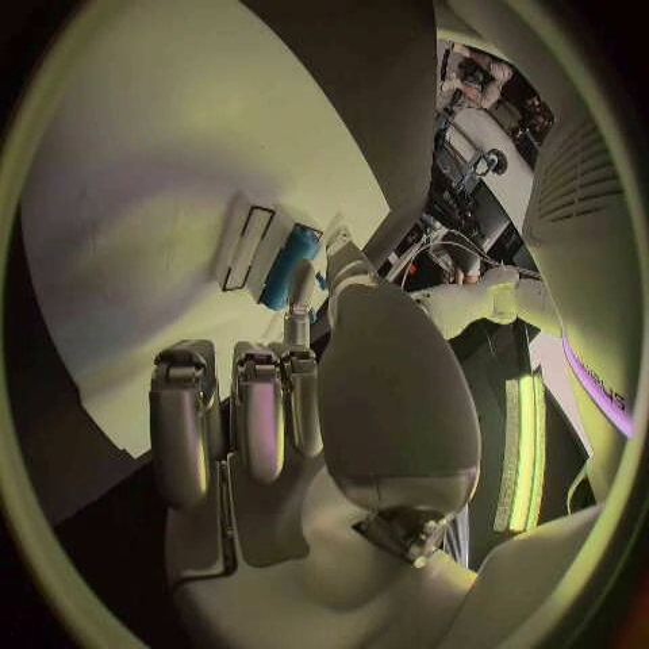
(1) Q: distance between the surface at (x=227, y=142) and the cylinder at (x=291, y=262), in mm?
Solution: It comes to 80 mm.
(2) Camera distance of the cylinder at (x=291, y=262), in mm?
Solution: It's roughly 134 mm from the lens.
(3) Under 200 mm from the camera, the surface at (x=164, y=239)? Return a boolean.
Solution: true
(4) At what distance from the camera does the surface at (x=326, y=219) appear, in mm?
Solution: Depth: 175 mm.
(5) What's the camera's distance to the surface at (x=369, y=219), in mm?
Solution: It's roughly 257 mm from the lens.
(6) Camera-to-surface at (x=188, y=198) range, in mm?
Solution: Looks like 68 mm.
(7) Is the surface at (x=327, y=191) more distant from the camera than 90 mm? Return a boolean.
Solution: true
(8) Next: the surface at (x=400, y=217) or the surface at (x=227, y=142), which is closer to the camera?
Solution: The closer one is the surface at (x=227, y=142).
